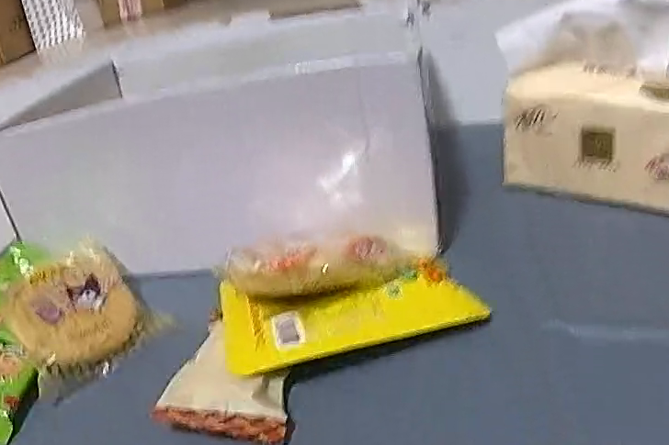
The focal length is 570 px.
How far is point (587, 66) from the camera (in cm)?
31.0
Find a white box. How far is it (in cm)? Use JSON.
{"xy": [179, 175], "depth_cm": 32.0}
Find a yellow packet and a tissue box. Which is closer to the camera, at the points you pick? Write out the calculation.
Yellow packet: at (266, 333), depth ~ 25.7 cm
Tissue box: at (583, 130), depth ~ 30.7 cm
Compare the depths: 25.7 < 30.7
Closer: yellow packet
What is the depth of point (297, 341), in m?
0.247
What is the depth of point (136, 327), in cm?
31.3
